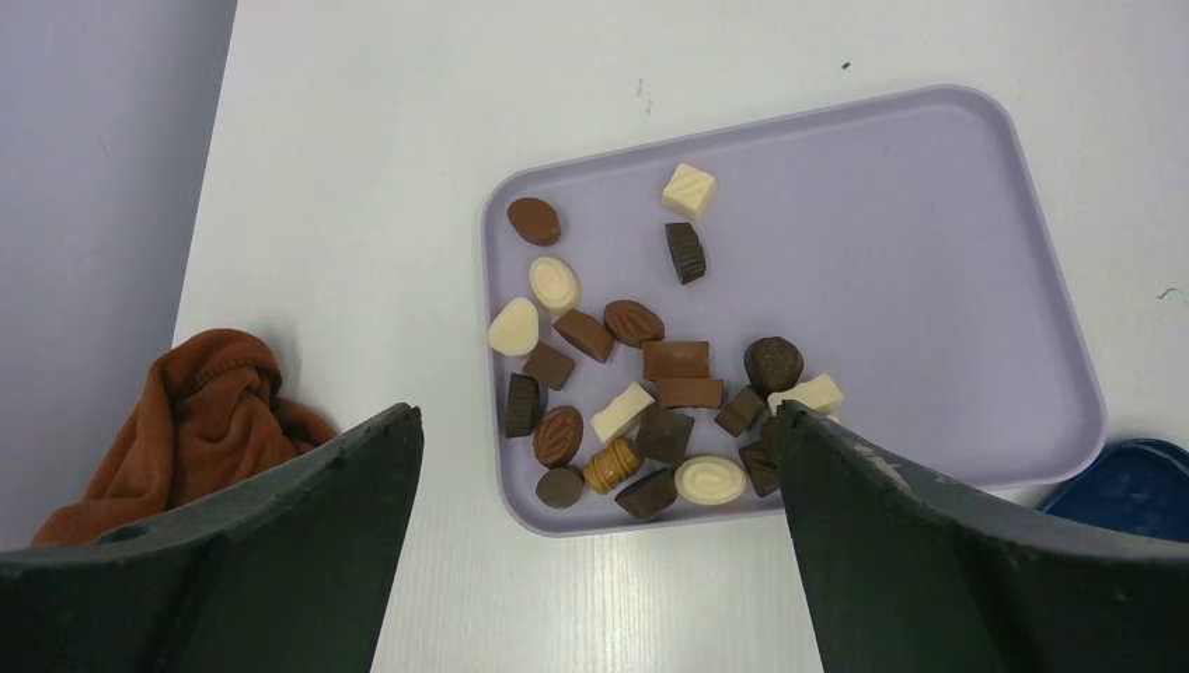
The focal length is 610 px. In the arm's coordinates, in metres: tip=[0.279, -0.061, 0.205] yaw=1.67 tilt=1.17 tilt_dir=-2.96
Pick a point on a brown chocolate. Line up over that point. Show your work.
Brown chocolate: pixel (675, 358)
Going straight down, the gripper lands at: (667, 465)
Offset right in the picture ≈ 0.007 m
Offset up in the picture ≈ 0.056 m
Picture right, in the arm's axes = (cos(yaw), sin(yaw)) = (cos(1.67), sin(1.67)) = (-0.099, 0.995)
Picture up, in the arm's axes = (-sin(yaw), cos(yaw)) = (-0.995, -0.099)
Move = offset right · picture right + offset up · picture up = 0.007 · (-0.099, 0.995) + 0.056 · (-0.995, -0.099) = (-0.056, 0.001) m
Target = tip + move = (0.279, -0.061) + (-0.056, 0.001) = (0.223, -0.060) m
Length of the move = √((-0.056)² + 0.001²) = 0.056 m
Already lined up (within 0.02 m)? 0.056 ≥ 0.02, so no
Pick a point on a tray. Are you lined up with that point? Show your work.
Tray: pixel (872, 230)
Going straight down, the gripper lands at: (667, 465)
Offset right in the picture ≈ 0.118 m
Offset up in the picture ≈ 0.127 m
Picture right, in the arm's axes = (cos(yaw), sin(yaw)) = (cos(1.67), sin(1.67)) = (-0.099, 0.995)
Picture up, in the arm's axes = (-sin(yaw), cos(yaw)) = (-0.995, -0.099)
Move = offset right · picture right + offset up · picture up = 0.118 · (-0.099, 0.995) + 0.127 · (-0.995, -0.099) = (-0.138, 0.105) m
Target = tip + move = (0.279, -0.061) + (-0.138, 0.105) = (0.141, 0.044) m
Length of the move = √((-0.138)² + 0.105²) = 0.173 m
Lined up (within 0.02 m)? 0.173 ≥ 0.02, so no
